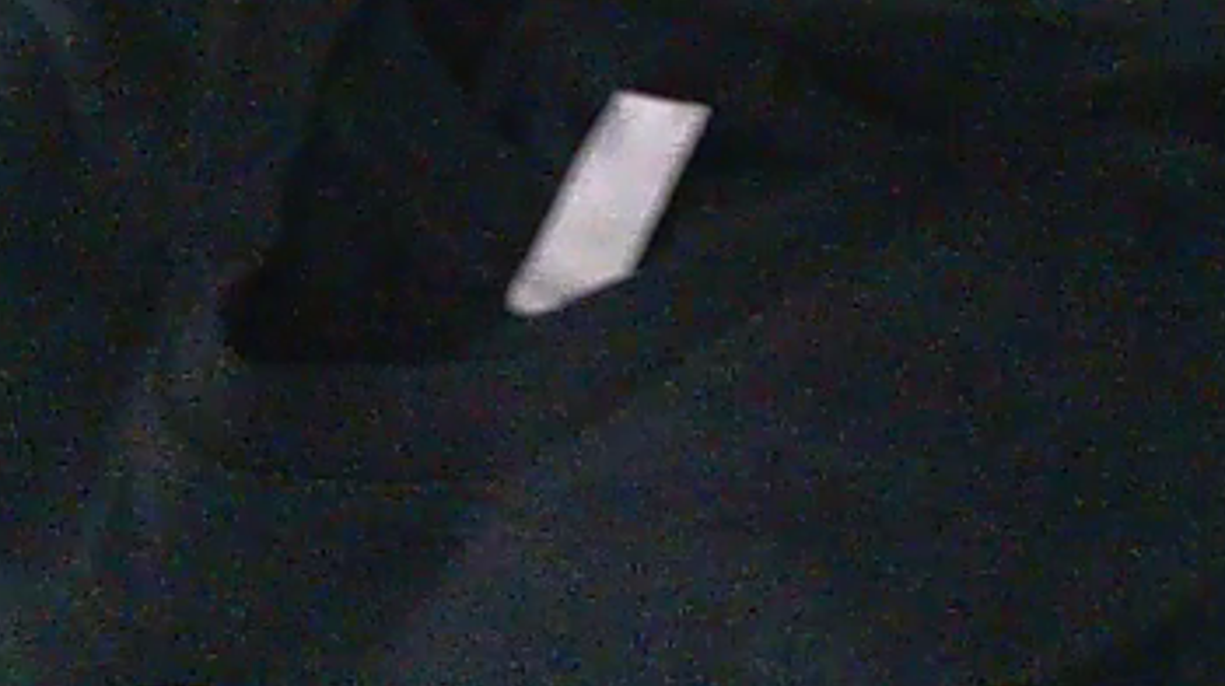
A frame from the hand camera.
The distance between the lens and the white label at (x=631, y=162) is 25.3 cm.
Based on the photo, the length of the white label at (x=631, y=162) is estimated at 4.3 cm.
